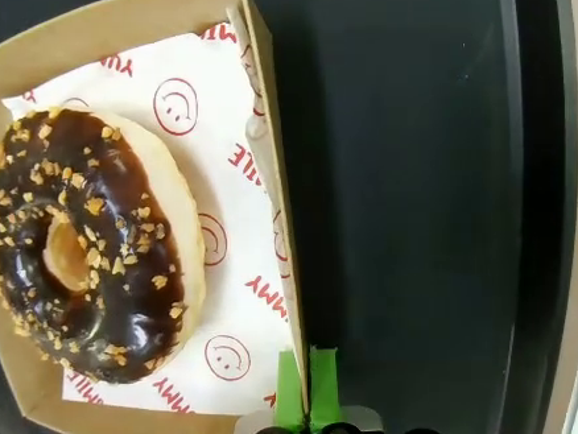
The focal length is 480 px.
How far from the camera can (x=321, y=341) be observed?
0.161 m

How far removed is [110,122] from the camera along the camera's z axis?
0.409 feet

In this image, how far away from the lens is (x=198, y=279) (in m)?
0.134

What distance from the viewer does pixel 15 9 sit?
16.0 centimetres

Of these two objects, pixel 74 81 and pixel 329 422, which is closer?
pixel 329 422

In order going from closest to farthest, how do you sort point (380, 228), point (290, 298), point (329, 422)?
point (329, 422) < point (290, 298) < point (380, 228)

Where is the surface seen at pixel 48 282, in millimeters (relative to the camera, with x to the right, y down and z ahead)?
(-77, 20, 138)

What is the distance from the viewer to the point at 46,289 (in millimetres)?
138

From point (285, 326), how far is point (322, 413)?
46 millimetres

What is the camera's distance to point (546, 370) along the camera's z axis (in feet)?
0.456

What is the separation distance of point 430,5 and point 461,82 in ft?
0.081

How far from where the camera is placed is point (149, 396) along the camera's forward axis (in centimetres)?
16.8

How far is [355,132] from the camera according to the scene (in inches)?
5.62

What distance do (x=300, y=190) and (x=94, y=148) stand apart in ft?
0.211

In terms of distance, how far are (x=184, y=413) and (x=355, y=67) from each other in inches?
5.32

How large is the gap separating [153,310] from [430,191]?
8.8cm

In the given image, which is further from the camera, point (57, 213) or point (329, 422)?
point (57, 213)

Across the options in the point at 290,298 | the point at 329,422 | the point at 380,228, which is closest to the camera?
the point at 329,422

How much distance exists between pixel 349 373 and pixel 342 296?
3.0cm

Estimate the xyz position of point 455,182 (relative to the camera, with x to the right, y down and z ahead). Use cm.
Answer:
(5.0, -1.1, 13.9)

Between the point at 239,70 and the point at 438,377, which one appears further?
the point at 438,377

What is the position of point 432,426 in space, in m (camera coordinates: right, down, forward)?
(0.053, 0.077, 0.160)

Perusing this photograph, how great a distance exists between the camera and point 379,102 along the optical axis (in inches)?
5.47
